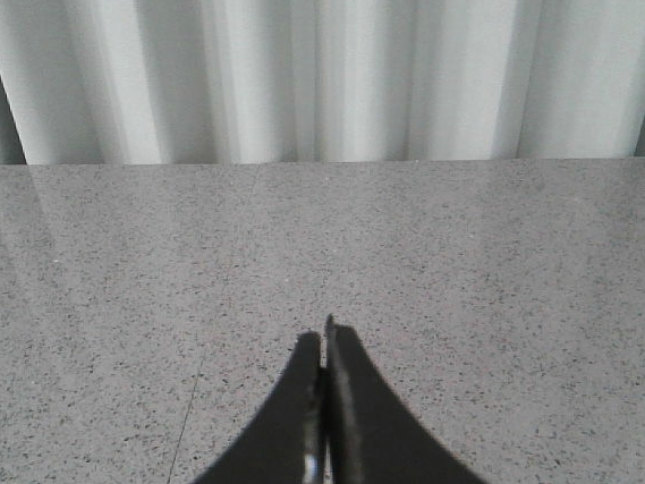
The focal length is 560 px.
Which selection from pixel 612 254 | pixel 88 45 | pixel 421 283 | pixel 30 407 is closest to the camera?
pixel 30 407

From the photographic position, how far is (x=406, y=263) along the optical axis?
0.481m

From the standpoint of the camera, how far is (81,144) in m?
0.680

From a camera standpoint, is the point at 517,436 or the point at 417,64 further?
the point at 417,64

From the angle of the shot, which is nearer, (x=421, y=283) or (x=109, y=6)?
(x=421, y=283)

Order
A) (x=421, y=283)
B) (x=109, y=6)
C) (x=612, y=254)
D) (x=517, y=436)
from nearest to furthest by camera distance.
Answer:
(x=517, y=436), (x=421, y=283), (x=612, y=254), (x=109, y=6)

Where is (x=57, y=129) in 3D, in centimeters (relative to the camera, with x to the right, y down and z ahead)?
(-31.4, -13.3, 65.7)

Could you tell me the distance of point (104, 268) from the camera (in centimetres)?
48.3

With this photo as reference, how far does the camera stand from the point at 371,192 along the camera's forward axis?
0.594 meters

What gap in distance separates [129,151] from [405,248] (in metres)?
0.371

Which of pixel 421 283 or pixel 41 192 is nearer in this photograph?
pixel 421 283

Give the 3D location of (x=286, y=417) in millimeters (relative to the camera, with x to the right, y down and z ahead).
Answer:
(-5, 25, 81)

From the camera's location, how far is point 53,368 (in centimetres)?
38.5

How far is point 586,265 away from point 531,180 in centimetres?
15.8

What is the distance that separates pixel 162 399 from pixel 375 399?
1.003 feet

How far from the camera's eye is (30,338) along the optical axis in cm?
41.0

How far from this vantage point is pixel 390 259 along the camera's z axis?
0.488m

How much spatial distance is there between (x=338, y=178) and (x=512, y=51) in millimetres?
232

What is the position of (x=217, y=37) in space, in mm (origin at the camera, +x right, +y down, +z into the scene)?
(-117, -226, 610)

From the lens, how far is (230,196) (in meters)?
0.589

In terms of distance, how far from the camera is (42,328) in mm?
420

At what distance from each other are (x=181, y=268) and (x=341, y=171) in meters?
0.233

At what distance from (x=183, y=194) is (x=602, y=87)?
0.481 metres
